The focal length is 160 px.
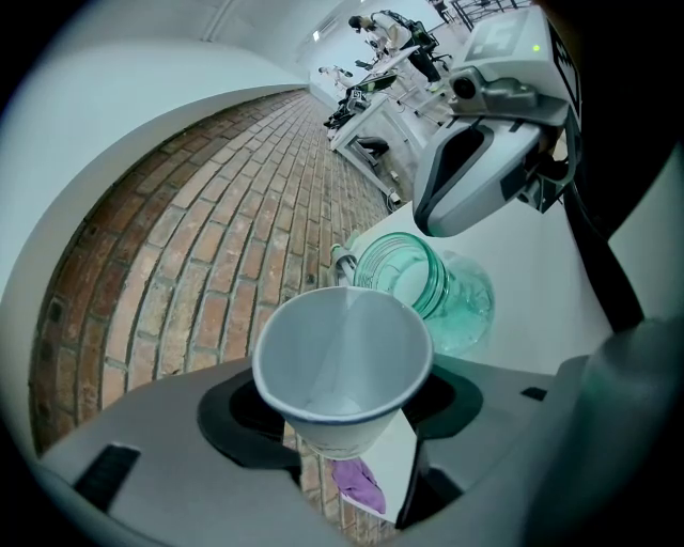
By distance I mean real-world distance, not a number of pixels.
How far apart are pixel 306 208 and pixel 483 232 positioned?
0.596m

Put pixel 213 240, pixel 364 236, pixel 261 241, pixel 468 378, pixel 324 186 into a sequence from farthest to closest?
pixel 324 186
pixel 364 236
pixel 261 241
pixel 213 240
pixel 468 378

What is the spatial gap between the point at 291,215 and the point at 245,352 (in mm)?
460

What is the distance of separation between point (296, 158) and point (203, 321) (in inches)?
34.12

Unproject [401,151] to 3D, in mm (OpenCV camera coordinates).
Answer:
(726, -1498, 1661)

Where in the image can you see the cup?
(343,368)

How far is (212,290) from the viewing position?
294 mm

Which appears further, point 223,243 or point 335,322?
point 223,243

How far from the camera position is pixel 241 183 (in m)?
0.449

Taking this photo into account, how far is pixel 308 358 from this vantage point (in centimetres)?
9.5

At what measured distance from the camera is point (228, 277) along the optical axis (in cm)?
33.0

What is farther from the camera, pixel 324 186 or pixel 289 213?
pixel 324 186

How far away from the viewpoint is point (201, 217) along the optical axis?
325 millimetres

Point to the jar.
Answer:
(428,283)

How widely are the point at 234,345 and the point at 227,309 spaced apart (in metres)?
0.079

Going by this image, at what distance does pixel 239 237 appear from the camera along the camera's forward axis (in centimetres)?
38.7

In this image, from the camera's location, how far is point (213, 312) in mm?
280

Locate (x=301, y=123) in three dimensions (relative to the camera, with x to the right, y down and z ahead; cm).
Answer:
(-34.1, -125.5, 105.4)

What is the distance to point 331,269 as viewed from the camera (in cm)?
49.8
